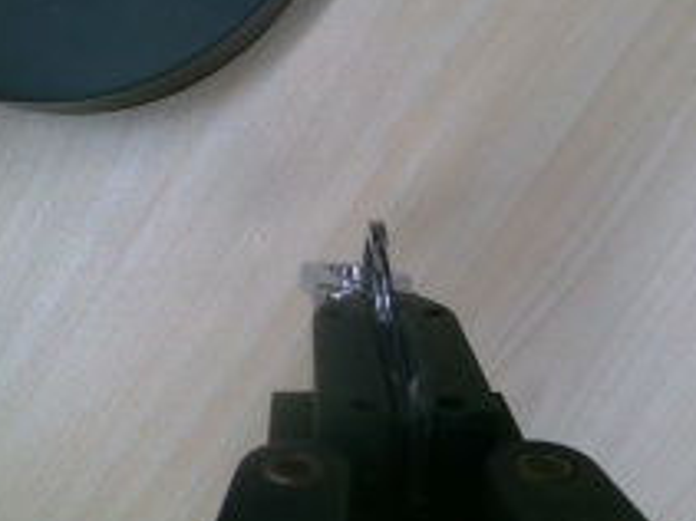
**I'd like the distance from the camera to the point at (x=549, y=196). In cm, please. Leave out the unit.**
20.7

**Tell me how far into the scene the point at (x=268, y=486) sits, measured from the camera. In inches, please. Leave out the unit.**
2.7

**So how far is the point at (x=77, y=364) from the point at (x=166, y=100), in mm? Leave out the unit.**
78

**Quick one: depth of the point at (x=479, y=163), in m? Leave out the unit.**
0.205

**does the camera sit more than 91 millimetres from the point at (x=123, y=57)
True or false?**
True.

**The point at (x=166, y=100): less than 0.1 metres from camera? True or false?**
False.

